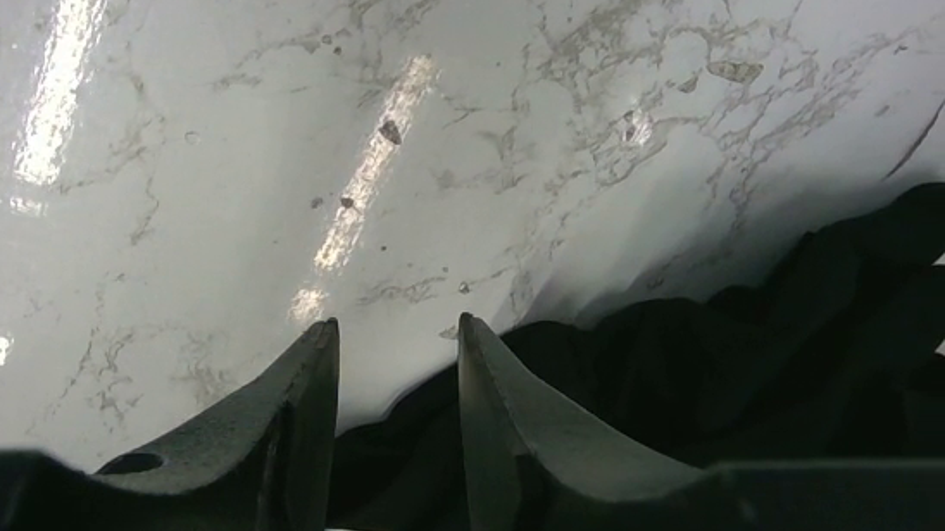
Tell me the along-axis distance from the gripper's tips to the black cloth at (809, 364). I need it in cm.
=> approx. 6.3cm
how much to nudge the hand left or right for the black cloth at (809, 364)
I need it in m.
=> right: 0.175m
